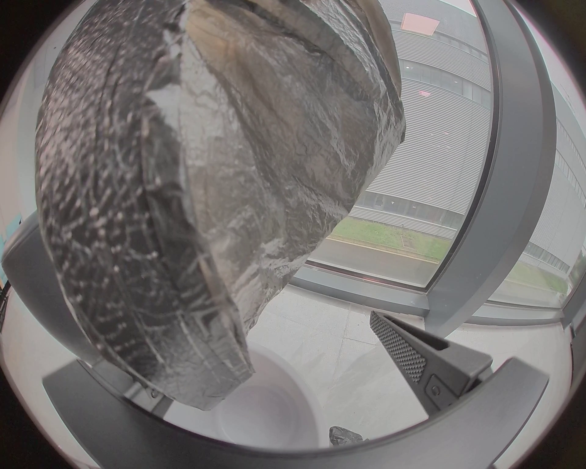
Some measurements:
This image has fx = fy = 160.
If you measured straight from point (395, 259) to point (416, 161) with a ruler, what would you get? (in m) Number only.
0.290
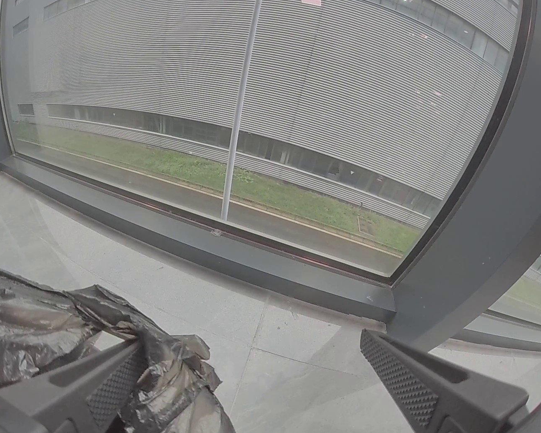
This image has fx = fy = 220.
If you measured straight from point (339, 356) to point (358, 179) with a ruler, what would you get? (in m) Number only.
0.308
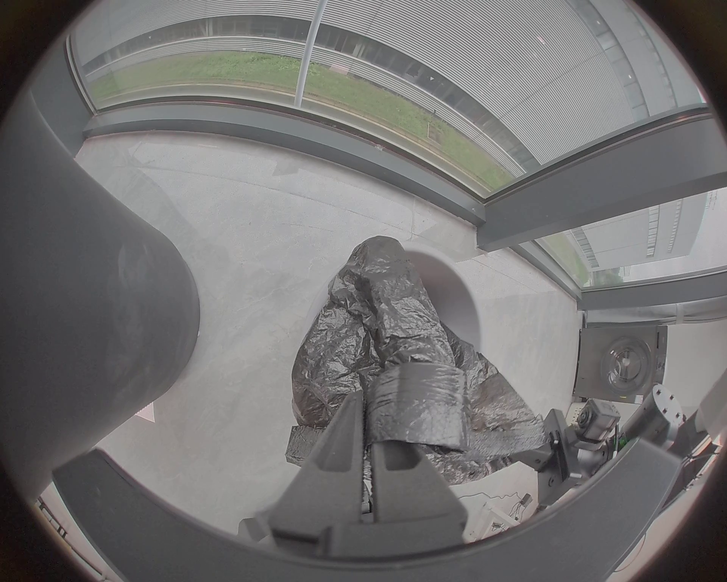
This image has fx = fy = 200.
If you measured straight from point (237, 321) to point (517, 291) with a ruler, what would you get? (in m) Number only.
0.940
